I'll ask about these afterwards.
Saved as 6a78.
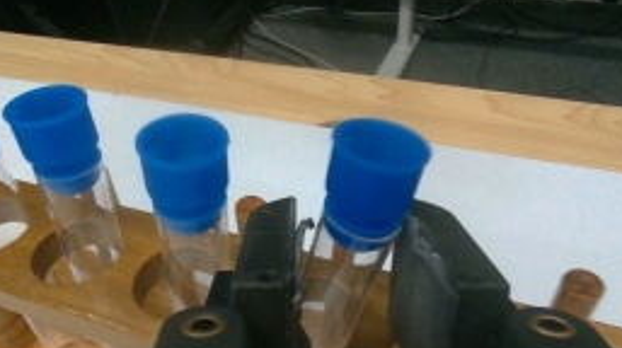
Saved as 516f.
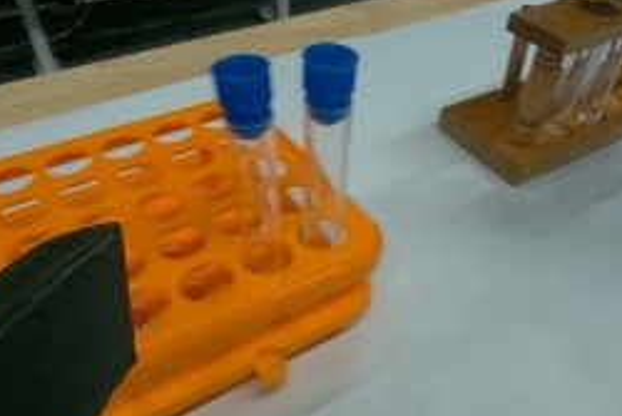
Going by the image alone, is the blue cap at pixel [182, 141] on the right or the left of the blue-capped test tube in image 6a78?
left
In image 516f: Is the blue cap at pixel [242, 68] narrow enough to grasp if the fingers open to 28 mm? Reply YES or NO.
YES
